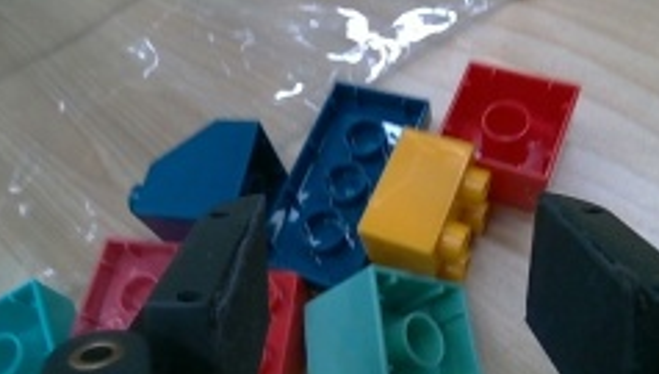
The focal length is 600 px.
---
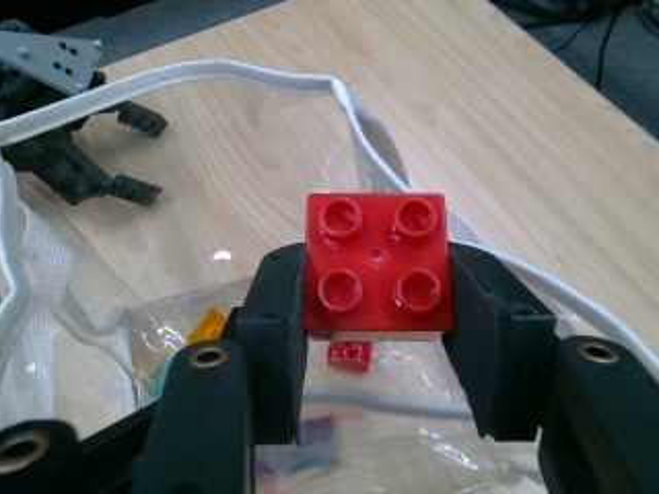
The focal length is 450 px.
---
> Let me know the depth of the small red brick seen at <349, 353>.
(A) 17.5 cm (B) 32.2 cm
(B)
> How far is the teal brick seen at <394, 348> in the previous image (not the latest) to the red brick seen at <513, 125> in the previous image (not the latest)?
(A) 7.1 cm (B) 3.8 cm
(A)
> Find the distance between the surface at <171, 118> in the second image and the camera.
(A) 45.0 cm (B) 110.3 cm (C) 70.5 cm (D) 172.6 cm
(A)
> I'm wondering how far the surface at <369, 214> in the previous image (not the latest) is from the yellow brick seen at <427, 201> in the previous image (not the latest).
1.4 cm
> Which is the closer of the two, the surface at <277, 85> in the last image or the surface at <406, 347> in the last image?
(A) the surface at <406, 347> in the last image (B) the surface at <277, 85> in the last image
(B)
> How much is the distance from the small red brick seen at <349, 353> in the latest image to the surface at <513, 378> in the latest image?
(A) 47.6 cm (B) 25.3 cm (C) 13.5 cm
(B)
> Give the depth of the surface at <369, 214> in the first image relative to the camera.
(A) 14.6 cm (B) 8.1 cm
(A)
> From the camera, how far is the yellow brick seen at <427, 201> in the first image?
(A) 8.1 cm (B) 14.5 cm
(B)
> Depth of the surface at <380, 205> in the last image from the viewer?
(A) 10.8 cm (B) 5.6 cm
(A)
